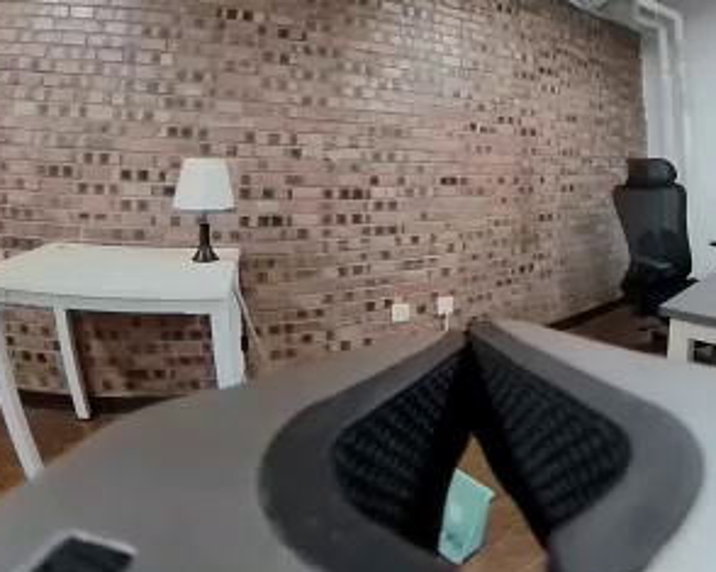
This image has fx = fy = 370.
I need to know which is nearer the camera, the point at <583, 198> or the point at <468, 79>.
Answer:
point at <468, 79>
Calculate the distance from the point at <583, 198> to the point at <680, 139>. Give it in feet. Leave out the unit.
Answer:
2.8
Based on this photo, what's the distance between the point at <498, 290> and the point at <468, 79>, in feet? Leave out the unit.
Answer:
3.9
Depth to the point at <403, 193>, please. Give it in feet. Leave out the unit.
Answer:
5.6
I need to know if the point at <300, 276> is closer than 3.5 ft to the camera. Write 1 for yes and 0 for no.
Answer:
0
